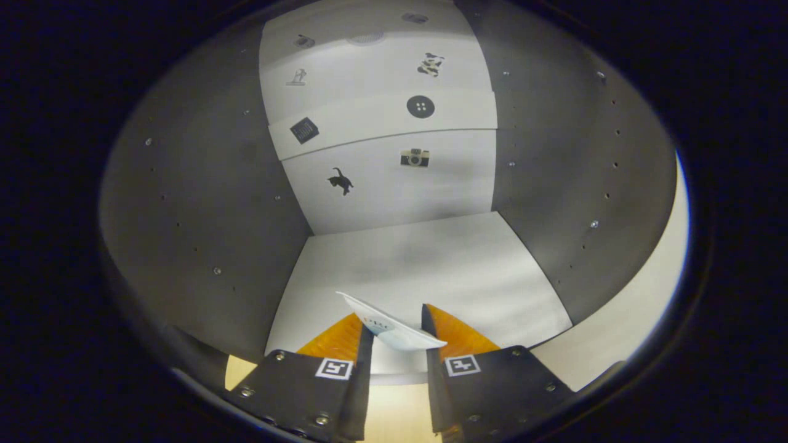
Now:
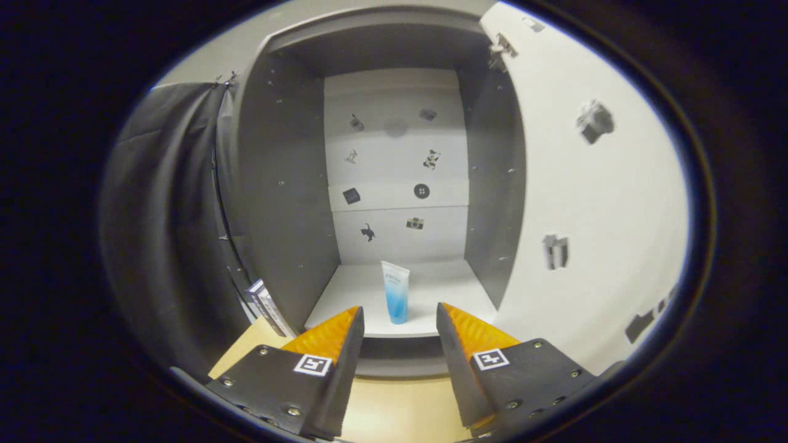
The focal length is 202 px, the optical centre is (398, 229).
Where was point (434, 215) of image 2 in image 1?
[445, 143]
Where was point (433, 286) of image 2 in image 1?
[456, 260]
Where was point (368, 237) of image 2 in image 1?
[342, 189]
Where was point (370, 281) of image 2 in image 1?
[358, 259]
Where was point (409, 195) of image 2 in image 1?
[400, 115]
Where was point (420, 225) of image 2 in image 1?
[423, 160]
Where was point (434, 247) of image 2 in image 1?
[448, 194]
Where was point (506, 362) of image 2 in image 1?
on the gripper
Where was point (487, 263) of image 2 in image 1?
[546, 223]
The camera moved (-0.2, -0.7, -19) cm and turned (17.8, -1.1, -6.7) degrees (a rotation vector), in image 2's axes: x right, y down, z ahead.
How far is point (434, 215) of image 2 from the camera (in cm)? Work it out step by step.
Match in image 1: (445, 143)
Lens distortion: too large to triangulate
Depth by eye ≈ 49.2 cm
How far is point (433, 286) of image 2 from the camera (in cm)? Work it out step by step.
Match in image 1: (456, 260)
Lens distortion: too large to triangulate
Depth by eye ≈ 40.9 cm
